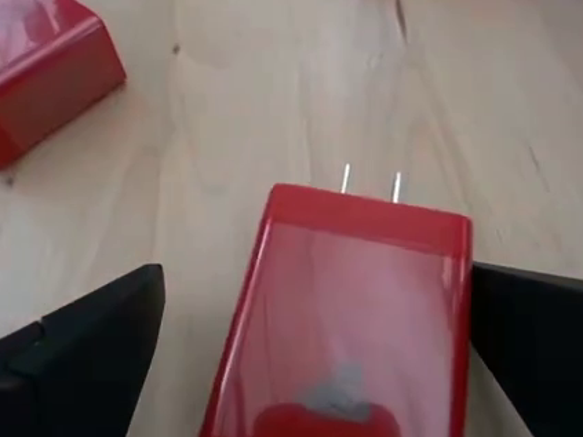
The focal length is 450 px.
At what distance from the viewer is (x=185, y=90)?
15.6 cm

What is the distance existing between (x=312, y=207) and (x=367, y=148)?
0.05 m

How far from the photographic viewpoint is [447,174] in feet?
0.44

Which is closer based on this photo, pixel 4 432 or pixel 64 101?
pixel 4 432

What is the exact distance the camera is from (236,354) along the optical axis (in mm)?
85

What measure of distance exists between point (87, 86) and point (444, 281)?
128mm

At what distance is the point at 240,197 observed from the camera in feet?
0.43

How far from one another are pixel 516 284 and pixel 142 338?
0.245 ft

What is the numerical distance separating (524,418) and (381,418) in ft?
0.10

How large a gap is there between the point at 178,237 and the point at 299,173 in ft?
0.13

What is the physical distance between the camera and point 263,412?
80 millimetres

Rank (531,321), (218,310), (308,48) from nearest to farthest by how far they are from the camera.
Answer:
(531,321) → (218,310) → (308,48)

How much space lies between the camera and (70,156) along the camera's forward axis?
142 millimetres

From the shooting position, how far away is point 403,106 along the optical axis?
0.15 metres

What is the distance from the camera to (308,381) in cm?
8.2

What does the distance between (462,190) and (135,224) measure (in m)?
0.10

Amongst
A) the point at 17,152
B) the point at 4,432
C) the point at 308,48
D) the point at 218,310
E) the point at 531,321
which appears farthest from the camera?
the point at 308,48

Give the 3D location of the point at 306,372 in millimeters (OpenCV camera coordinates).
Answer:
(3, 28, 83)

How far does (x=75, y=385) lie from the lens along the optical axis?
6.8cm

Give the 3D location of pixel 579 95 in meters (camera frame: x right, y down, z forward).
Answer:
(0.095, -0.041, 0.150)

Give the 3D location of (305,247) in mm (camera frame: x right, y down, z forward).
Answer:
(3, 6, 95)

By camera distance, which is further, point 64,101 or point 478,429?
point 64,101

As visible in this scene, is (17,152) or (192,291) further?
(17,152)
